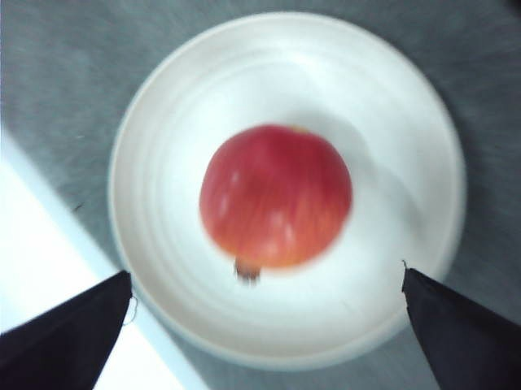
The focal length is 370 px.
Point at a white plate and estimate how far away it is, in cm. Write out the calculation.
Location: (313, 72)
Opposite edges: (174, 327), (396, 51)
Size in the image = √((396 − 174)² + (327 − 51)²) = 354 px
Real size ≈ 20.4 cm
Depth = focal length × real size / size in the image = 370 × 20.4 / 354 = 21.3 cm
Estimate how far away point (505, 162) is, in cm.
21.2
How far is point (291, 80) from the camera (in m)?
0.224
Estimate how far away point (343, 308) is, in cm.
22.3
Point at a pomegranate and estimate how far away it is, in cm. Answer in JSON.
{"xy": [275, 198], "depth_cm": 16.3}
